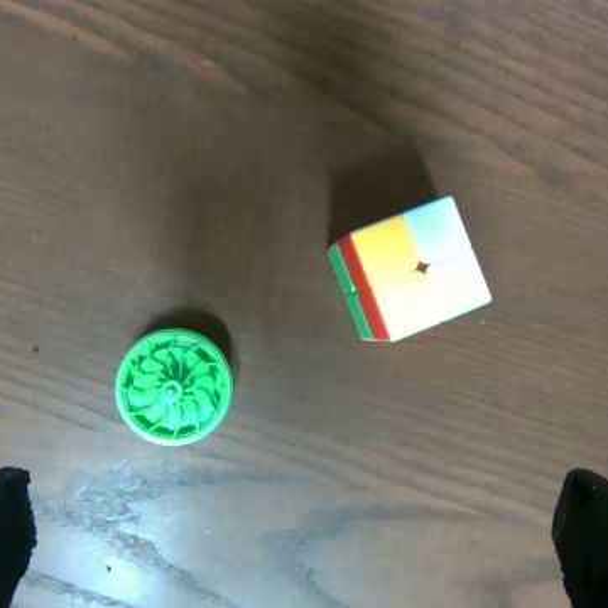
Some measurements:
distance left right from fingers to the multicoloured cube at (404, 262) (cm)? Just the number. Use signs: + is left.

-5.0

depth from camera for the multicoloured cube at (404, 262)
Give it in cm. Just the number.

23.1

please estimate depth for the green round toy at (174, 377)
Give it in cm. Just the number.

24.2

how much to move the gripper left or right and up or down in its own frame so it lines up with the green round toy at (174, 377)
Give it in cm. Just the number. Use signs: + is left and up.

(+4.8, -6.3)

